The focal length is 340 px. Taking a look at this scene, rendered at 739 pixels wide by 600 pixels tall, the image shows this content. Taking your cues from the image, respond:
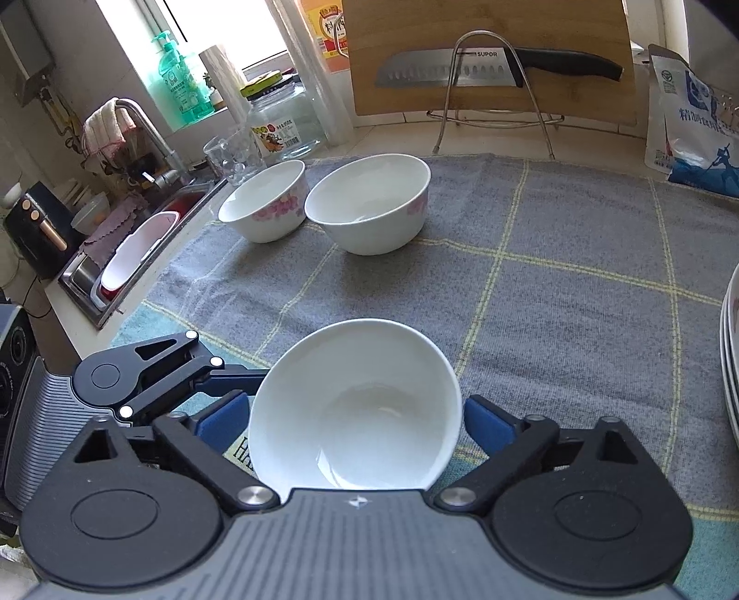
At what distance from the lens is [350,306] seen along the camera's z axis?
0.275m

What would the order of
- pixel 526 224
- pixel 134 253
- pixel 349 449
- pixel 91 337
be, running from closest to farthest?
pixel 349 449 < pixel 526 224 < pixel 91 337 < pixel 134 253

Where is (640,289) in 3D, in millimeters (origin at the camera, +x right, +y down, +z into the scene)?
(211, -19, 191)

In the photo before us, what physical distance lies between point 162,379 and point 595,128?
1.798 feet

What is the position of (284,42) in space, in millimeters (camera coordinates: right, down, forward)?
(-107, -401, 380)

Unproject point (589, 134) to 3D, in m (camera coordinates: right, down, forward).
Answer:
(0.306, -0.237, 0.329)

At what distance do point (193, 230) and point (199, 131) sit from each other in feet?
1.406

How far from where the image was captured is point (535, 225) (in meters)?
0.264

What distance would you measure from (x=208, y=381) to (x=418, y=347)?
0.116m

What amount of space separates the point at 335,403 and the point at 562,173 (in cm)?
32.4

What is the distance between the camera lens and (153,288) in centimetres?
41.5

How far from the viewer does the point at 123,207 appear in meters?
0.913

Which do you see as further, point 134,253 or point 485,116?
point 134,253

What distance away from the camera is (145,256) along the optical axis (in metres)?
0.514

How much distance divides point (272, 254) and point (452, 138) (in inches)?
11.08

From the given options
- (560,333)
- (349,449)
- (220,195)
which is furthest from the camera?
(220,195)

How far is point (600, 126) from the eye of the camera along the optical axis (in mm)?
327

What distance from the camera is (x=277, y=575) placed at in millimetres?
37

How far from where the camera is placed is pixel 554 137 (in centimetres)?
34.3

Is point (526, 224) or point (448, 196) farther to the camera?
point (448, 196)

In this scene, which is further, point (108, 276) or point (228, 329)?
point (108, 276)

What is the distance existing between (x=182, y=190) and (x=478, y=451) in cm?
79.4

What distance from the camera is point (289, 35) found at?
0.370m
